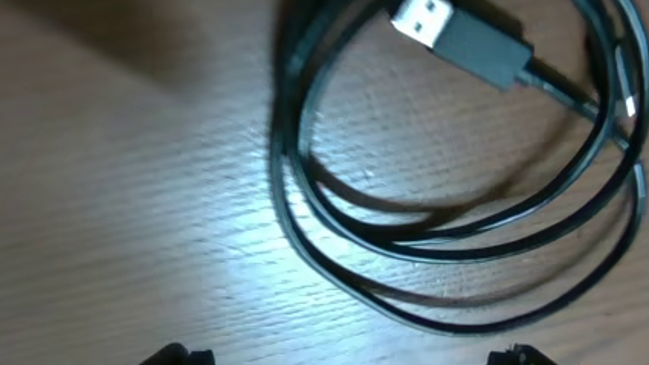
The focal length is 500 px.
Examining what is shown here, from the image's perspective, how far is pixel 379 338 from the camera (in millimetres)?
187

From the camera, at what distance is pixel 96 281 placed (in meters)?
0.16

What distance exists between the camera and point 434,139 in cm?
15.2

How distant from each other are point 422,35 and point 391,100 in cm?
2.1

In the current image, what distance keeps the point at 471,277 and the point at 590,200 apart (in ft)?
0.16

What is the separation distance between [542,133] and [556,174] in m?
0.02

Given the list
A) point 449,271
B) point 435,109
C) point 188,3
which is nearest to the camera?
point 188,3

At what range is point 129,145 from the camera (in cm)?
13.9

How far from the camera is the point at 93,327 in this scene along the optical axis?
166 millimetres

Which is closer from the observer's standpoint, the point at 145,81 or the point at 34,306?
the point at 145,81

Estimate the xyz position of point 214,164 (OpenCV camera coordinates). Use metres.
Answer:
(-0.031, -0.005, 0.145)

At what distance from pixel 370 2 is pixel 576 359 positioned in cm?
18.1

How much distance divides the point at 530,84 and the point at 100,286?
0.479 ft

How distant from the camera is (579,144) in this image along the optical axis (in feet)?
0.53

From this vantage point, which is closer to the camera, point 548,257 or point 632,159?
point 632,159

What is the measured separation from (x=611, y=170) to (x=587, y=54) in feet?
0.15

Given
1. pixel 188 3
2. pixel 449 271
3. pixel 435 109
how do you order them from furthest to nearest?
1. pixel 449 271
2. pixel 435 109
3. pixel 188 3

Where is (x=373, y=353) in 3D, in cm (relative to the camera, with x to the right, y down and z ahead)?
(1.9, 6.7, 19.0)

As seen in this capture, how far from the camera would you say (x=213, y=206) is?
15.1 cm

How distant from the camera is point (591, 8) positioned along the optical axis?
13.2 cm

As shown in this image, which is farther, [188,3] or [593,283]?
[593,283]

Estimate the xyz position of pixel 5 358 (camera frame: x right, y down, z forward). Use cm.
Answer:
(-10.5, 5.8, 16.6)

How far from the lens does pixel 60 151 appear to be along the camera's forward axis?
0.14 meters
